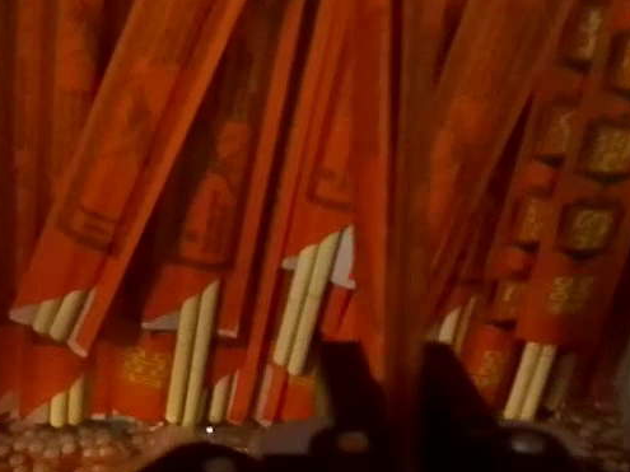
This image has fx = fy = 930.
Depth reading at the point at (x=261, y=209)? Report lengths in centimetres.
25.8
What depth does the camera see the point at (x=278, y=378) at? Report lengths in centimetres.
28.5
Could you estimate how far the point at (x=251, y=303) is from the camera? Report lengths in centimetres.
27.3
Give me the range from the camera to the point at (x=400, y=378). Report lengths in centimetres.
15.5
